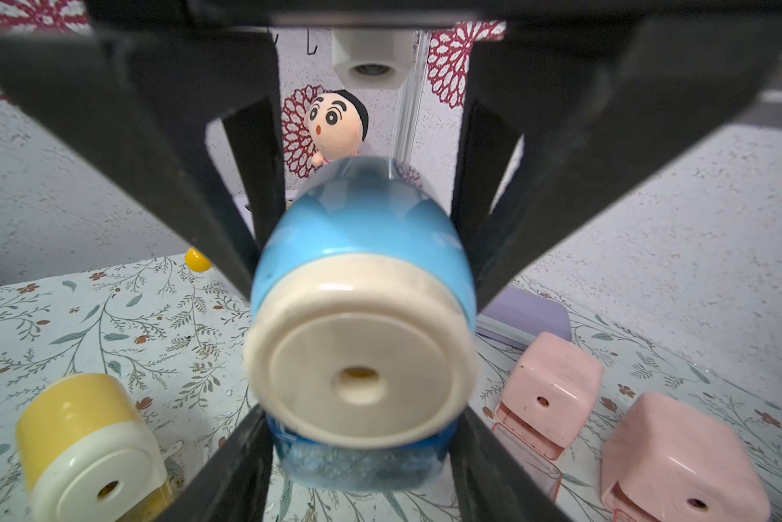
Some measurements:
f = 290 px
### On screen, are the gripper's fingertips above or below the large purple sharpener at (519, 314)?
below

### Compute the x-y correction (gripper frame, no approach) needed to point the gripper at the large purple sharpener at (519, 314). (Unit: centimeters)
right 19.0 cm, then down 12.9 cm

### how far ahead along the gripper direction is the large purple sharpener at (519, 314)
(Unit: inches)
approximately 8.9 in

